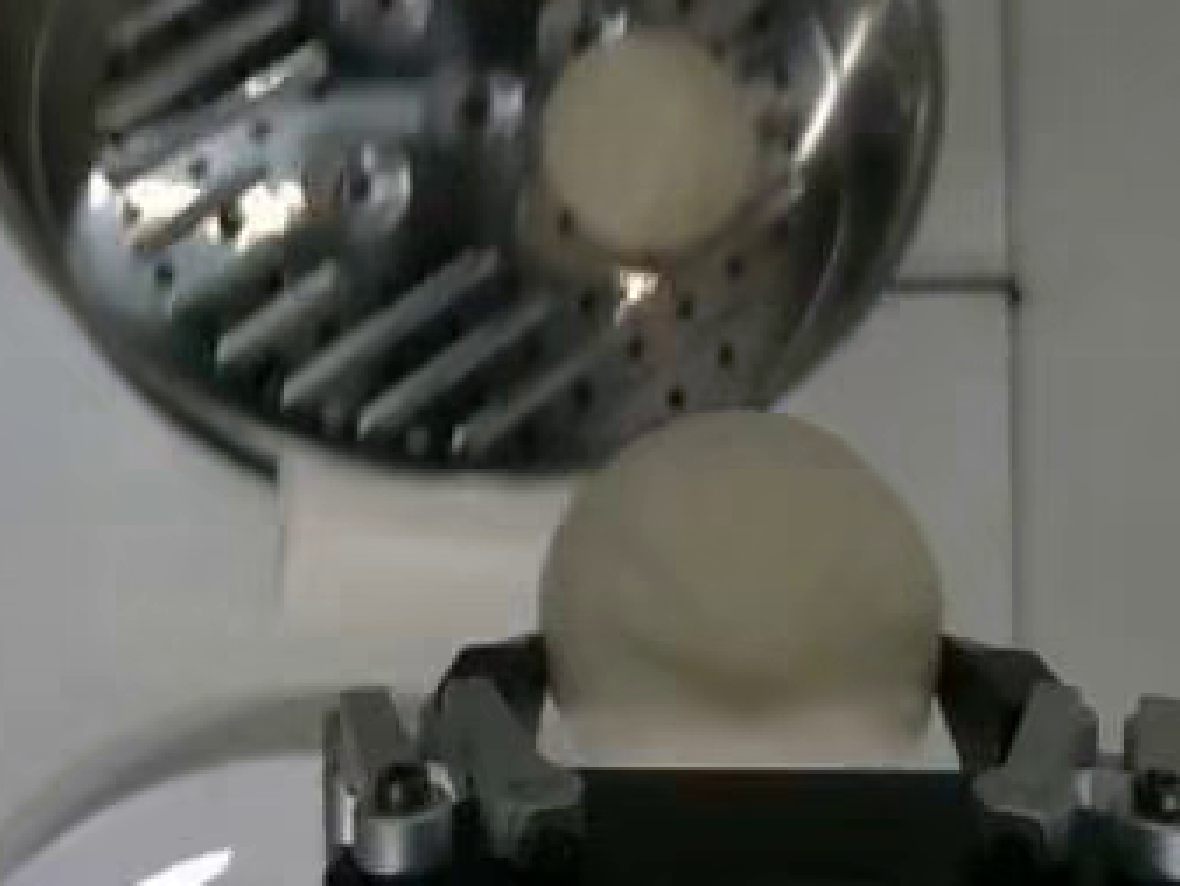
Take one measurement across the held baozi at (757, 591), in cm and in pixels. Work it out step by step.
Physical size: about 7.9 cm
Edge pixels: (540, 591), (940, 591)
Apparent size = 940 - 540 = 400 px
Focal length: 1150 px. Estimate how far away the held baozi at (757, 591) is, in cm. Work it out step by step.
Depth = focal length * physical size / apparent size = 1150 * 7.9 / 400 = 22.7 cm
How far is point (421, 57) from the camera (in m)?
0.414
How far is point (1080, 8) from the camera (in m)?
0.685
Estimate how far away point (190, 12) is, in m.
0.396
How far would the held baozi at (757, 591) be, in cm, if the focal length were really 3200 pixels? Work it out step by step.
Depth = focal length * physical size / apparent size = 3200 * 7.9 / 400 = 63.2 cm
